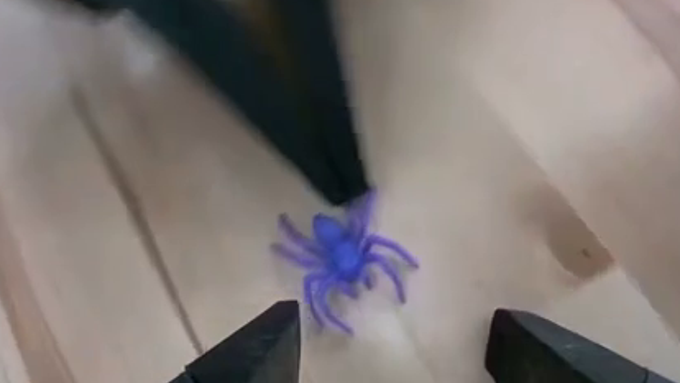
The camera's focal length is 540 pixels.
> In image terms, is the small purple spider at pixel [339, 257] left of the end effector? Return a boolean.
True
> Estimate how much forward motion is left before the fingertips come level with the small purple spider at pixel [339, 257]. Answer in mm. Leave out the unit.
15
